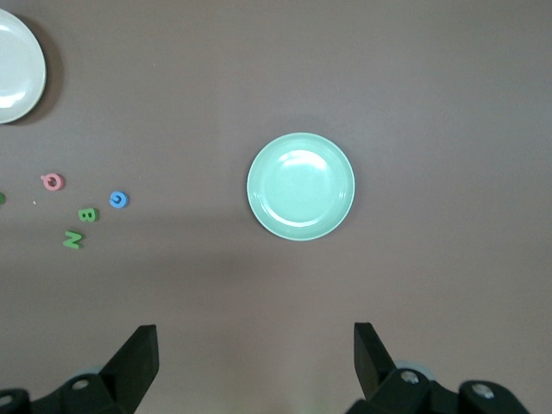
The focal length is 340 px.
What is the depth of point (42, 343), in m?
0.68
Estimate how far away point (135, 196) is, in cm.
63.8
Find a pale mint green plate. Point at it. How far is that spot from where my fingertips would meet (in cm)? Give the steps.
Where the fingertips would meet: at (256, 329), depth ≈ 16.4 cm
Pale mint green plate: at (302, 177), depth ≈ 63.1 cm
Ahead = object depth − fingertip depth = 63.1 − 16.4 = 46.7 cm
Right of the fingertips ≈ 5.7 cm
Down from the fingertips ≈ -11.9 cm
Distance = √(ahead² + right² + down²) = √(46.7² + 5.7² + (-11.9)²) = 48.5 cm
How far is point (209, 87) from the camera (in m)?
0.61
